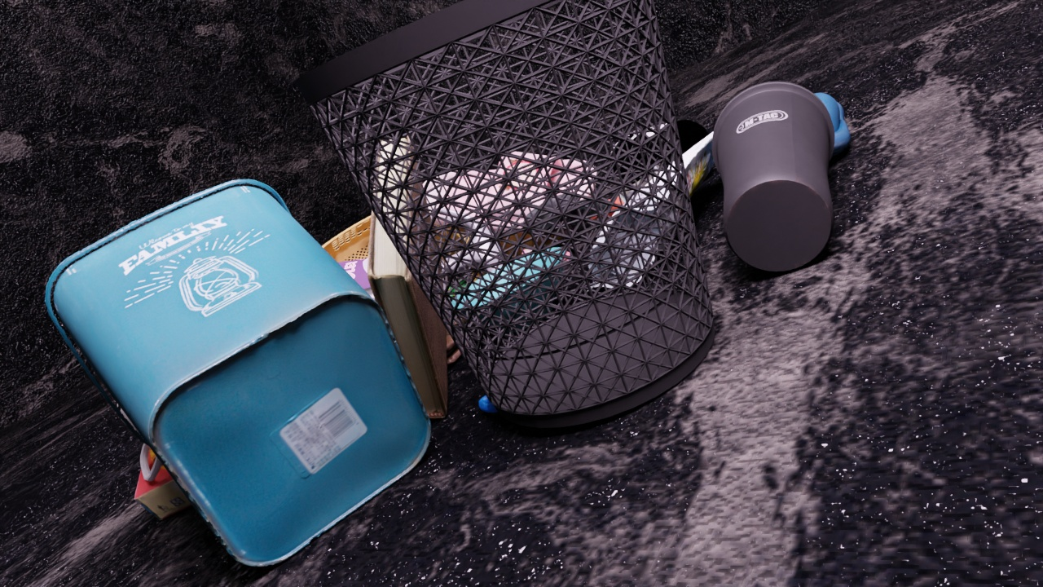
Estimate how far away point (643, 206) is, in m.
0.725
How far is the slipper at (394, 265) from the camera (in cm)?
93.3
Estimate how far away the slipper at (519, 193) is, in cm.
86.8
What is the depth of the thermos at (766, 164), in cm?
60.7
